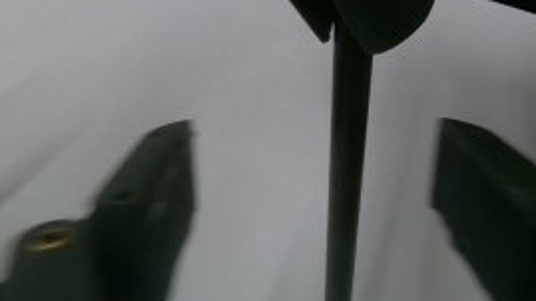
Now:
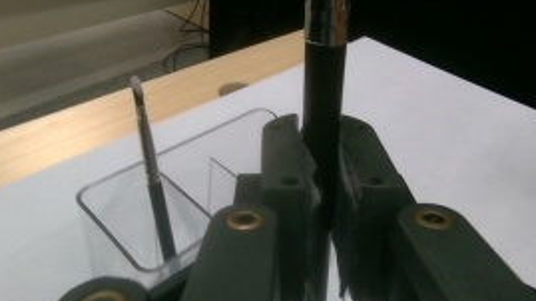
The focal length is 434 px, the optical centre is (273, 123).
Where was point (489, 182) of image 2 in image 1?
[279, 42]
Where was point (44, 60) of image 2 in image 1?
out of view
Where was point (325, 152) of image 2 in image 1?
on the gripper
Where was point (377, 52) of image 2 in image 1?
out of view
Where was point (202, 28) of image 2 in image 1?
out of view
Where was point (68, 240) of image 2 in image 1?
out of view
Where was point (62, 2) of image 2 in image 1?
out of view
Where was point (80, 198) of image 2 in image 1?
out of view
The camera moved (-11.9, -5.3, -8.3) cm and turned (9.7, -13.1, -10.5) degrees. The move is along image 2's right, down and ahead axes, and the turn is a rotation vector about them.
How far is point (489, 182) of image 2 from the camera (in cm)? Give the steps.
In image 1: (279, 42)
Lens distortion: small
Corrected for the turn = (279, 42) rotated by (-9.7, 13.1, 10.5) degrees = (387, 127)
Disparity in x = 387 − 489 = -102 px
Pixels from centre = 387 − 273 = 114 px
Depth = (focal length × move right − pixels from centre × move ahead) ÷ disparity = (434 × (-11.9) − 114 × (-8.3)) ÷ (-102) = (-5164.6 − (-946.2)) ÷ (-102) = -4218.4 ÷ (-102) = 41.4 cm
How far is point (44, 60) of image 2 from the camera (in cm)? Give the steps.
In image 1: out of view, so can't triangulate
Depth ≈ 164.8 cm
